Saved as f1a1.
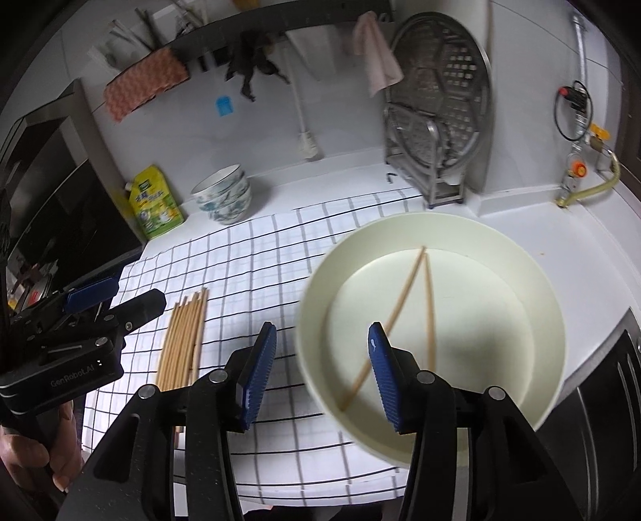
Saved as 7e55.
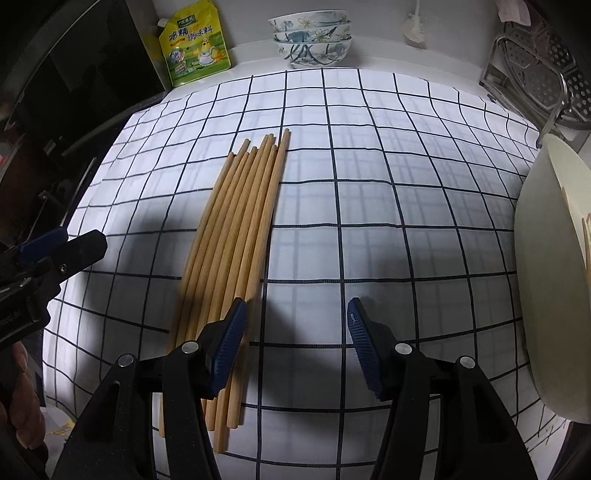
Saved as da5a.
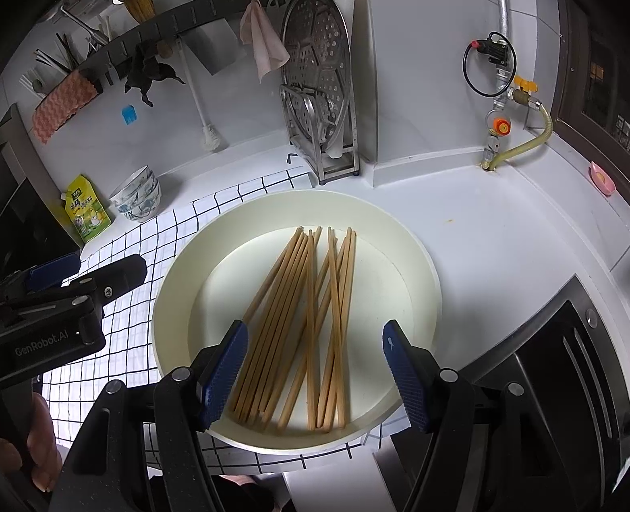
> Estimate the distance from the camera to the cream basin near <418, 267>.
236 millimetres
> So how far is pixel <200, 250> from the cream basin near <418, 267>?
256 millimetres
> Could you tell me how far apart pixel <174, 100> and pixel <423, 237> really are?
571 millimetres
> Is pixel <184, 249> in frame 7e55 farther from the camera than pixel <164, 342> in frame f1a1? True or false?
False
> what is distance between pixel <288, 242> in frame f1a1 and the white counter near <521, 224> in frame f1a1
447 millimetres
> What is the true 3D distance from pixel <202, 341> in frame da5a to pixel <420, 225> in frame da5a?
340 millimetres
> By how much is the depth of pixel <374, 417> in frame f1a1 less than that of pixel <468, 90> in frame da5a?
118 millimetres
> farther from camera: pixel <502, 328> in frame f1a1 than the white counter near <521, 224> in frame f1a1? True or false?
False
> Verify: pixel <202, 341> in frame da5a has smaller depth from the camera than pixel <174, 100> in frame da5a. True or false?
True
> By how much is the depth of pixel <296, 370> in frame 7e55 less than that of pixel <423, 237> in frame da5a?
221 millimetres
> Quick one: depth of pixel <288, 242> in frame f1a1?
417 millimetres
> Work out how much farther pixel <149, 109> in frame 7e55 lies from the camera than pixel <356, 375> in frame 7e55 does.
148 millimetres
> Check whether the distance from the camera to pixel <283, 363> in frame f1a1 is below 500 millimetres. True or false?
True
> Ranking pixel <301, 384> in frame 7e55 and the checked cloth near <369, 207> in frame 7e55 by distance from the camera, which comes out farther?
The checked cloth near <369, 207> in frame 7e55
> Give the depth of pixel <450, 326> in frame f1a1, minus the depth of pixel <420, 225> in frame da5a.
-108 millimetres
